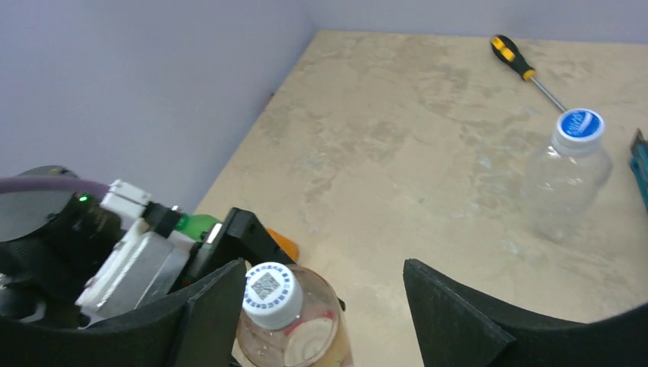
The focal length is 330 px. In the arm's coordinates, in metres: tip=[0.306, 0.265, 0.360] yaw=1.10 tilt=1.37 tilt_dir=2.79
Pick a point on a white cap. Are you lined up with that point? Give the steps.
White cap: pixel (273, 298)
Going straight down, the gripper lands at: (459, 359)
Error right in the picture ≈ -0.034 m
Error up in the picture ≈ -0.006 m (measured parallel to the ground, though from here the point appears above the landing spot)
Picture right, in the arm's axes = (cos(yaw), sin(yaw)) = (cos(1.10), sin(1.10)) = (0.454, 0.891)
Picture up, in the arm's axes = (-sin(yaw), cos(yaw)) = (-0.891, 0.454)
Move = error right · picture right + error up · picture up = -0.034 · (0.454, 0.891) + (-0.006) · (-0.891, 0.454) = (-0.010, -0.033) m
New position = tip + move = (0.306, 0.265) + (-0.010, -0.033) = (0.296, 0.232) m
Distance to move = √((-0.010)² + (-0.033)²) = 0.034 m
Lined up (within 0.02 m)? 0.034 ≥ 0.02, so no
